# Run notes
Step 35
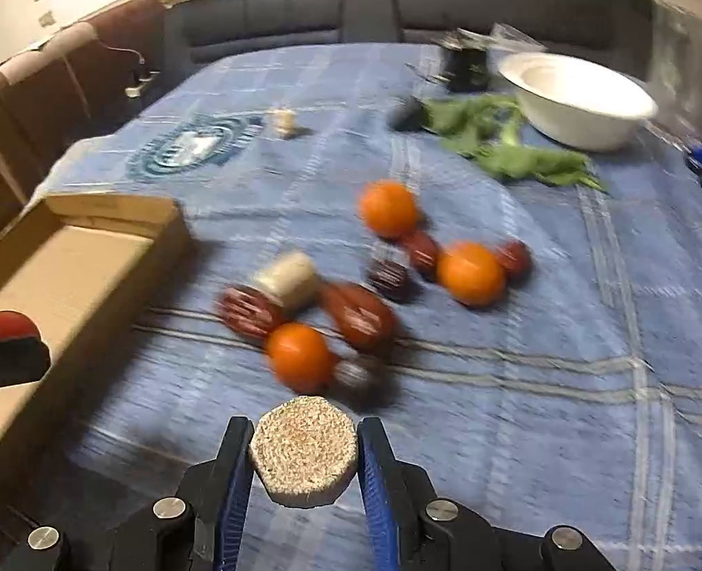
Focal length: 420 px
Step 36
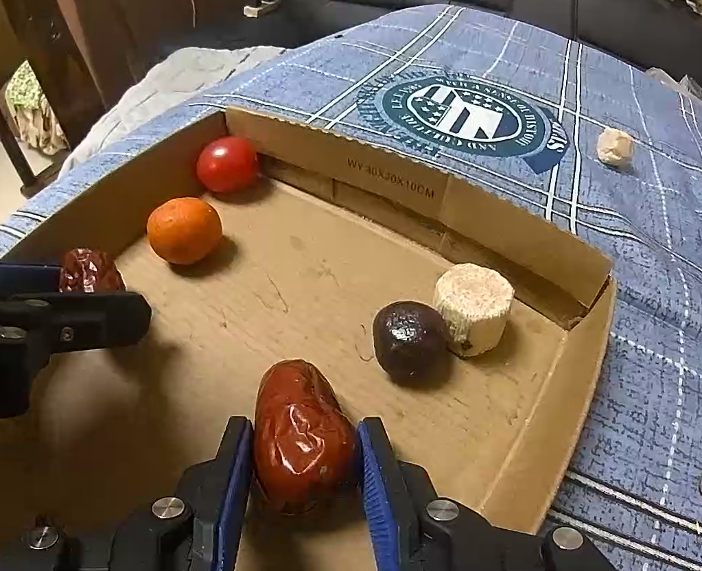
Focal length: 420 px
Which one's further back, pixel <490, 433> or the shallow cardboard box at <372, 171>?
The shallow cardboard box at <372, 171> is more distant.
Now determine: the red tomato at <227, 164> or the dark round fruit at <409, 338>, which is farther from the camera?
The red tomato.
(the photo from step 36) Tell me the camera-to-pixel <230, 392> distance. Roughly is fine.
14 cm from the camera.
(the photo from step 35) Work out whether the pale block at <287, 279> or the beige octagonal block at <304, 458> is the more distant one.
The pale block sits farther back.
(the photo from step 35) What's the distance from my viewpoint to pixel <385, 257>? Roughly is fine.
It's 25 cm away.
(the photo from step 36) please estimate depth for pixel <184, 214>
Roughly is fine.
Its depth is about 16 cm.
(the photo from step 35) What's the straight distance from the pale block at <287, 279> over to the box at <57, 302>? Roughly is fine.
The distance is about 19 cm.
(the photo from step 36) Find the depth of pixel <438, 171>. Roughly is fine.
Its depth is about 16 cm.
